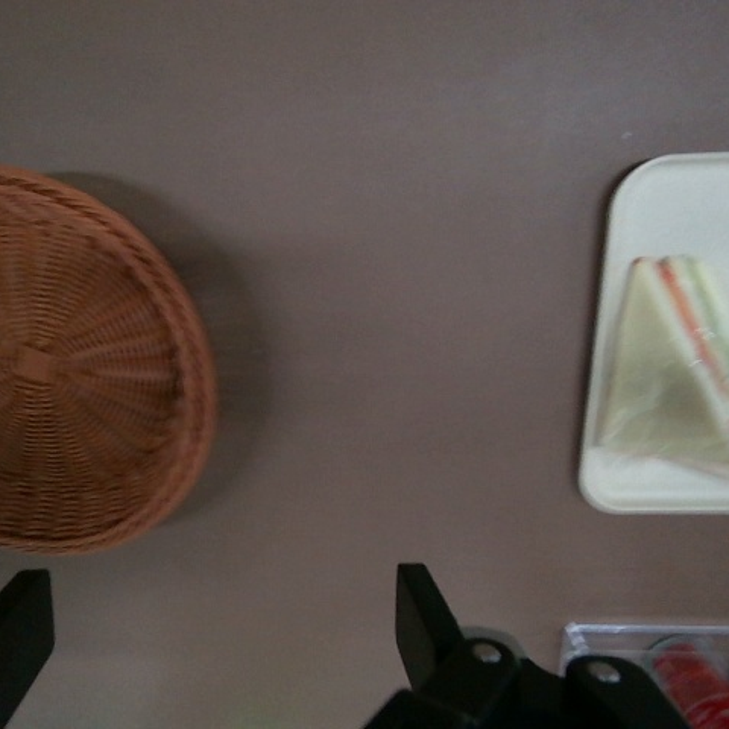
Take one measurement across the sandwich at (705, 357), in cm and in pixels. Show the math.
Physical size ≈ 13.7 cm
Edge pixels: (683, 465), (719, 291)
Apparent size = sqrt((719 - 683)^2 + (465 - 291)^2) = 178 px
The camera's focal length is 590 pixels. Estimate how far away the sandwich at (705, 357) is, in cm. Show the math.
Distance = focal length * physical size / apparent size = 590 * 13.7 / 178 = 45.4 cm
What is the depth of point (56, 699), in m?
0.597
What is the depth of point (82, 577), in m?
0.545
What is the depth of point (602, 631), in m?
0.516
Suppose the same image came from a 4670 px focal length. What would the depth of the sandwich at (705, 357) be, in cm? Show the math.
Distance = focal length * physical size / apparent size = 4670 * 13.7 / 178 = 359.4 cm
